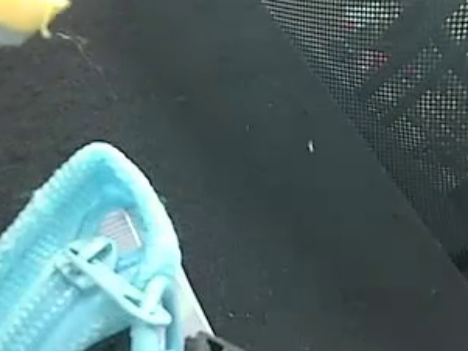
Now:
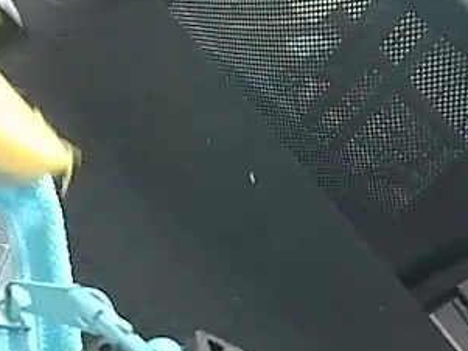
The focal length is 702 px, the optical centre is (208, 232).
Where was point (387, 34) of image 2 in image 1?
[457, 6]
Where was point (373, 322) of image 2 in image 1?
[422, 304]
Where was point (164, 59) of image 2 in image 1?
[227, 18]
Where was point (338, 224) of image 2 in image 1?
[393, 201]
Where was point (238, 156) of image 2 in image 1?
[296, 123]
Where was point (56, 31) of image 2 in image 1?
out of view
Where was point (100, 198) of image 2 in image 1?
[154, 156]
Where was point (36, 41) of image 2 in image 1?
out of view
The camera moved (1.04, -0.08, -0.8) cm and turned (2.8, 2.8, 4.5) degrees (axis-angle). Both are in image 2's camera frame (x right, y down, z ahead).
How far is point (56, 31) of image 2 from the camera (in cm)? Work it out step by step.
Same point in image 1: out of view, so can't triangulate
Depth ≈ 51.8 cm
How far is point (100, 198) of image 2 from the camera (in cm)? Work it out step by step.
Same point in image 1: (154, 156)
Lens distortion: small
Corrected for the turn = (154, 156) rotated by (-2.8, -2.8, -4.5) degrees = (115, 196)
Disparity in x = 115 - 100 = 15 px
Pixels from centre = 115 - 208 = -93 px
Depth = (focal length · move right - pixels from centre · move ahead) / disparity = (702 · 1.04 - (-93) · (-0.8)) / 15 = (730.08 - 74.4) / 15 = 655.68 / 15 = 43.7 cm
